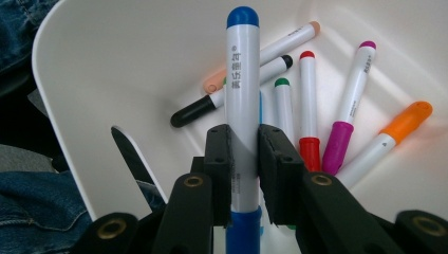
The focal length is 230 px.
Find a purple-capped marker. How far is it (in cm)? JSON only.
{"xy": [336, 147], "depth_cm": 19.7}
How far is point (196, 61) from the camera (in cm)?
20.7
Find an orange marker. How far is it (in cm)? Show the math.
Location: (406, 122)
Edge pixels: (378, 135), (390, 148)
Size in the image = sqrt((390 - 378)^2 + (148 - 135)^2) = 18 px
True size: about 1.4 cm
Depth = focal length * true size / size in the image = 230 * 1.4 / 18 = 17.9 cm
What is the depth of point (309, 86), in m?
0.219
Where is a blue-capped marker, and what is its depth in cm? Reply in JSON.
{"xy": [241, 104], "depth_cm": 9.5}
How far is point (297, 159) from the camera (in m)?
0.073
